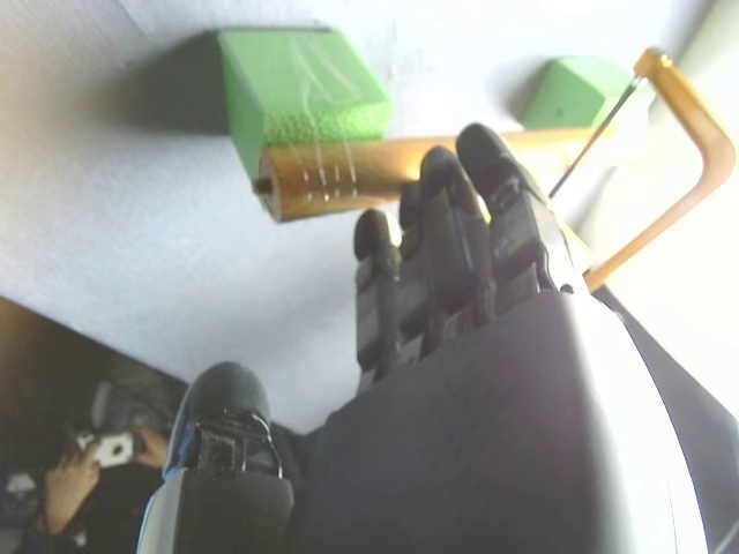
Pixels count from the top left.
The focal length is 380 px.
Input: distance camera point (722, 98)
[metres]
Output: 0.384 metres, roughly.
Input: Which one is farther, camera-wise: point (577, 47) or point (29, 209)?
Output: My answer is point (577, 47).
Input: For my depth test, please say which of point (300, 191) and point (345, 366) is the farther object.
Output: Point (345, 366) sits farther back.
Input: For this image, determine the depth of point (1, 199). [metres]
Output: Its depth is about 0.190 metres.
